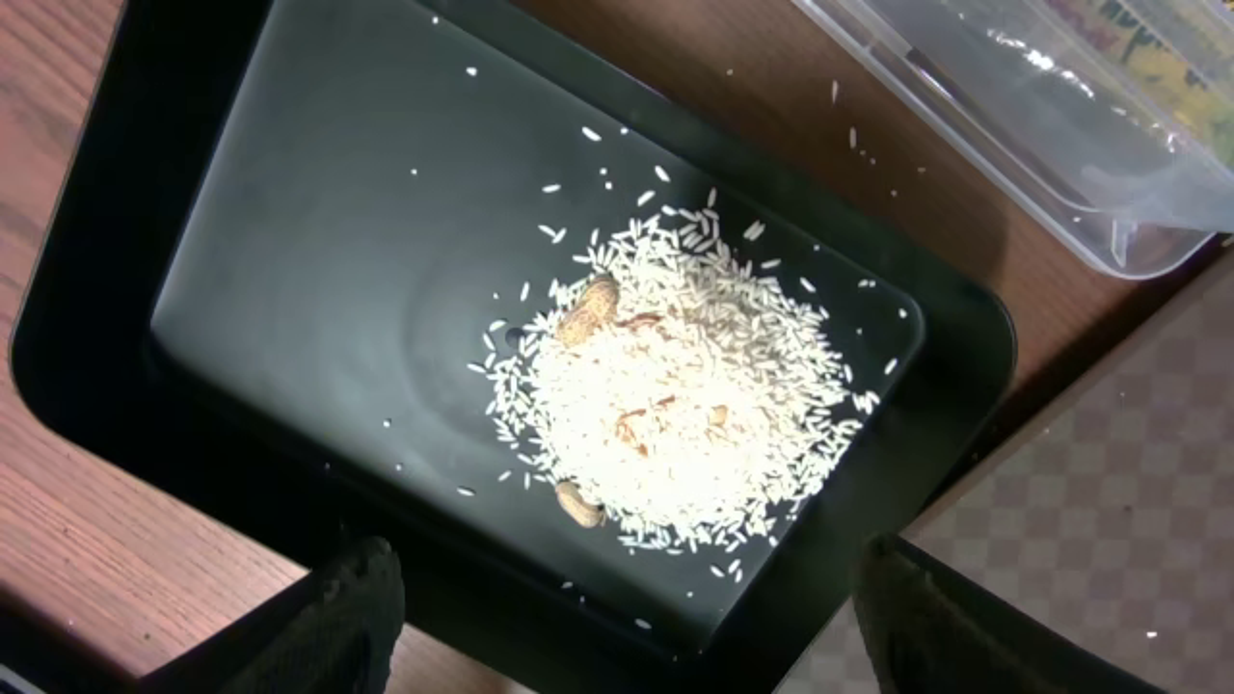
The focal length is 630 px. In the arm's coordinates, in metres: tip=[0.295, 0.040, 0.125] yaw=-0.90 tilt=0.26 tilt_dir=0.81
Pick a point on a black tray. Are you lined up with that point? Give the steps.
Black tray: pixel (332, 238)
Where the gripper would land: (633, 375)
Offset right in the image: about -0.108 m
Offset up in the image: about 0.046 m
Image right, in the arm's axes = (cos(yaw), sin(yaw)) = (cos(-0.90), sin(-0.90)) = (0.622, -0.783)
Image up, in the arm's axes = (-sin(yaw), cos(yaw)) = (0.783, 0.622)
Move = offset right * image right + offset up * image up = -0.108 * (0.622, -0.783) + 0.046 * (0.783, 0.622) = (-0.031, 0.113) m
Target = tip + move = (0.295, 0.040) + (-0.031, 0.113) = (0.264, 0.153) m
Length of the move = sqrt((-0.031)^2 + 0.113^2) = 0.117 m
Lined up (within 0.02 m)? 0.117 >= 0.02, so no
